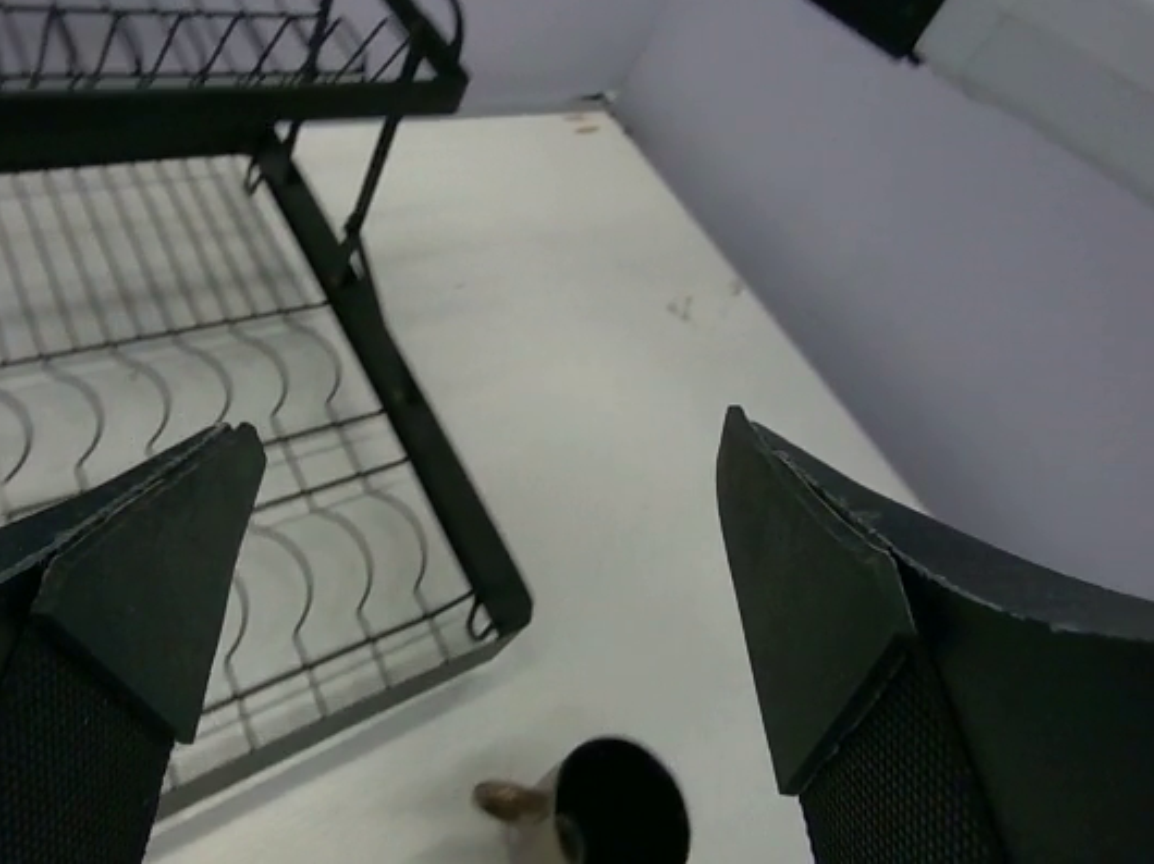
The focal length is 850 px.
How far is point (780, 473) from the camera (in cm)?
12.3
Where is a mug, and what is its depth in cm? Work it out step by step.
Pixel: (608, 808)
Edges: (475, 800), (682, 800)
Apparent span = 682 − 475 = 207 px
Actual span ≈ 9.6 cm
Distance from the camera = focal length × actual span / apparent span = 850 × 9.6 / 207 = 39.4 cm
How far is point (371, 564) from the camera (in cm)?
47.4
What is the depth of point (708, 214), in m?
0.88
